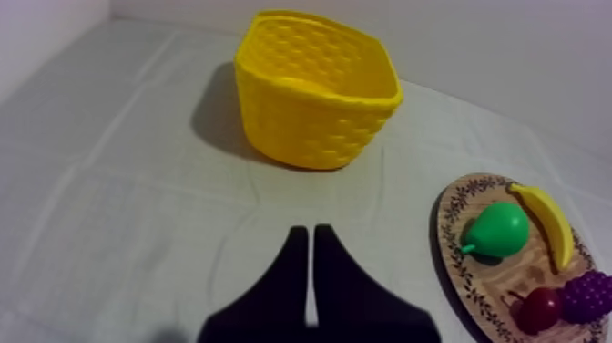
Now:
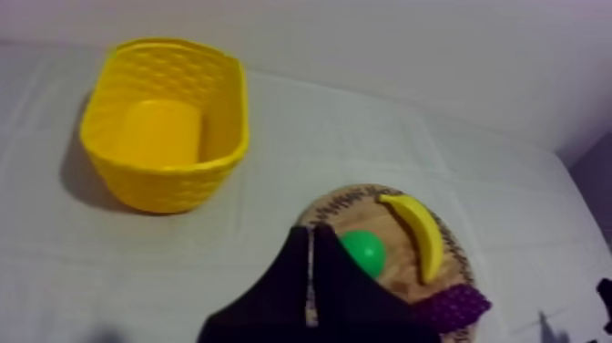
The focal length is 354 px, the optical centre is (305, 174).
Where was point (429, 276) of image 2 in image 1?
[563, 265]
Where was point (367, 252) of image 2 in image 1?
[515, 221]
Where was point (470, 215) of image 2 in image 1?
[587, 221]
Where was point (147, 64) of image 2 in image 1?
[289, 38]
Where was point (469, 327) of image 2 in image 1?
[604, 319]
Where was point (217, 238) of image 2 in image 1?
[359, 200]
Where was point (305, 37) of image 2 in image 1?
[430, 43]
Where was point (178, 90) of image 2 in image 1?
[316, 71]
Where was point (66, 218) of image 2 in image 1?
[192, 159]
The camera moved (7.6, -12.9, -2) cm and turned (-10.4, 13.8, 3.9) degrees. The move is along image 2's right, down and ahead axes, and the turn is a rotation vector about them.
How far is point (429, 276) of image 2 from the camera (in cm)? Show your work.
Match in image 1: (563, 265)
Lens distortion: too large to triangulate
Depth by eye: about 49.5 cm
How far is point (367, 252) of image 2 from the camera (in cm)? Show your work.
Match in image 1: (515, 221)
Lens distortion: too large to triangulate
Depth by eye: about 43.2 cm
